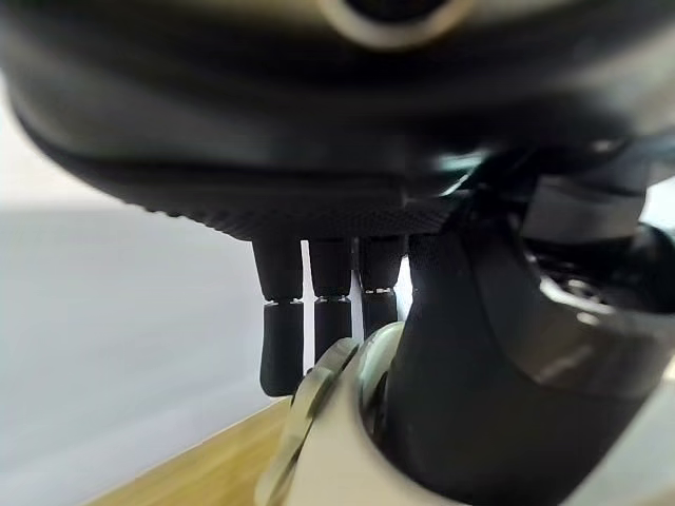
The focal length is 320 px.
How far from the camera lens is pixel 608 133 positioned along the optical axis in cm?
5.1

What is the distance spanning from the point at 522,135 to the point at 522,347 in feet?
0.112

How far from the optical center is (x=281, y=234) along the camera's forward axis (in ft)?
0.249

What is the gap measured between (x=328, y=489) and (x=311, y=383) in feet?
0.093

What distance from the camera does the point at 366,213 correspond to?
64 mm

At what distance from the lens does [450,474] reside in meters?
0.068

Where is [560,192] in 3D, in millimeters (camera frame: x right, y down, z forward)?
(34, -12, 53)

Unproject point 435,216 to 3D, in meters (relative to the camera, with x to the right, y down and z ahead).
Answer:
(0.017, -0.010, 0.066)

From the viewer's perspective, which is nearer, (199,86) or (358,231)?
(199,86)

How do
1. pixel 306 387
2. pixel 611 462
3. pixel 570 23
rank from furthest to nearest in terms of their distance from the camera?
pixel 306 387 → pixel 611 462 → pixel 570 23

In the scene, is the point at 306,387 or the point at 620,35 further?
the point at 306,387

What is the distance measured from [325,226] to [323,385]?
0.051 metres

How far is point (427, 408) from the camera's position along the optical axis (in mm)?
69

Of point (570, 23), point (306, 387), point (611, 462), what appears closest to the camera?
point (570, 23)

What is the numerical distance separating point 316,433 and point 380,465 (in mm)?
19

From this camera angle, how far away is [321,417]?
8.9 centimetres

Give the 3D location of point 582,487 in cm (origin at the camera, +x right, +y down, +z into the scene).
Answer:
(4.3, 4.2, 6.0)

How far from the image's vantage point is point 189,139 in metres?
0.052

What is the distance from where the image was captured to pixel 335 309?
0.485 ft

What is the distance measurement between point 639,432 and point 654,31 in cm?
6.8

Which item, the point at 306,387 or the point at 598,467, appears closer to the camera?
the point at 598,467

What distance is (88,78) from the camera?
0.142 feet
